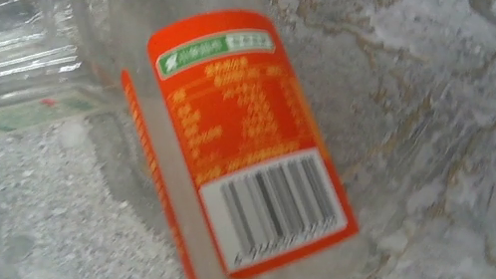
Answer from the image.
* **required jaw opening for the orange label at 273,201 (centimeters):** 4.1
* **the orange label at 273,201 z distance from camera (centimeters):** 10.3
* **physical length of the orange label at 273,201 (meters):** 0.074
